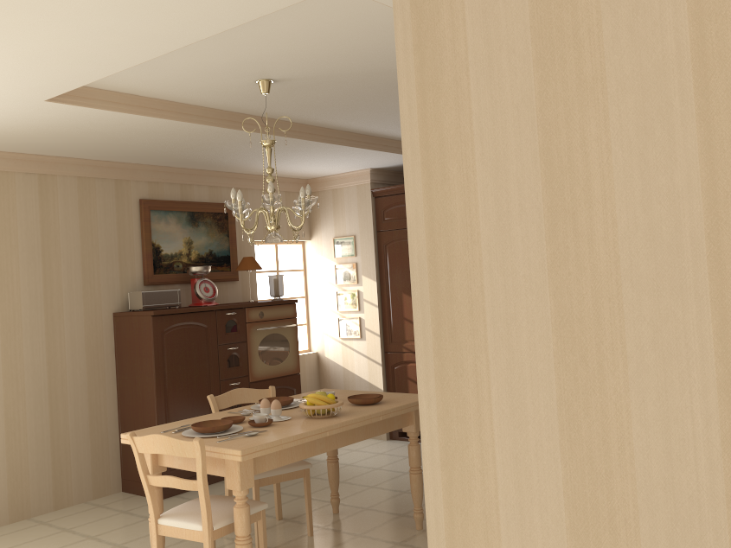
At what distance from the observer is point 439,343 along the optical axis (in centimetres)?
183

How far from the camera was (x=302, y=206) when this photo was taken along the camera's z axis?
3.98 m

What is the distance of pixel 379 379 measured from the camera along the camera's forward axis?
23.3ft

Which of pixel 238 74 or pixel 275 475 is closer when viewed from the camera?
pixel 238 74

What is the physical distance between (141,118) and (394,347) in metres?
3.41

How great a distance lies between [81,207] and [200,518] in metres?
2.95

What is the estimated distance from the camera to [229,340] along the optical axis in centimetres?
603

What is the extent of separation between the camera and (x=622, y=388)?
1.57 meters

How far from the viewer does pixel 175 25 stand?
290cm

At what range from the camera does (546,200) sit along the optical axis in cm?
165

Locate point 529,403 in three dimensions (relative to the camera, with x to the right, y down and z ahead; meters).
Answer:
(0.36, 0.28, 1.69)

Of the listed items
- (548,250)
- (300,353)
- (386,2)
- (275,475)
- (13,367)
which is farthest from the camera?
(300,353)

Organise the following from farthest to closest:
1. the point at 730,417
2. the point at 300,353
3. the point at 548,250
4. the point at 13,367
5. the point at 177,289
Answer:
the point at 300,353 → the point at 177,289 → the point at 13,367 → the point at 548,250 → the point at 730,417

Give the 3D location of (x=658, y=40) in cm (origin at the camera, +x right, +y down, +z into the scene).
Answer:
(57, -45, 150)

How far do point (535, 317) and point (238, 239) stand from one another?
211 inches

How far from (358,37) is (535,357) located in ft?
7.49

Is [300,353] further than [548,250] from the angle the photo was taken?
Yes

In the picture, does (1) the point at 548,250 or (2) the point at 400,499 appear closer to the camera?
(1) the point at 548,250

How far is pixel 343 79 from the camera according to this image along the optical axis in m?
4.26

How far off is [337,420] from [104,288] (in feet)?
8.69

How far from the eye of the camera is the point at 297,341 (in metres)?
6.63

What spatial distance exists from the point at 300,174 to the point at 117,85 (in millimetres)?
3154

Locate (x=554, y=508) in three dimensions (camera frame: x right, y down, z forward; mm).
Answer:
(402, 502, 1668)
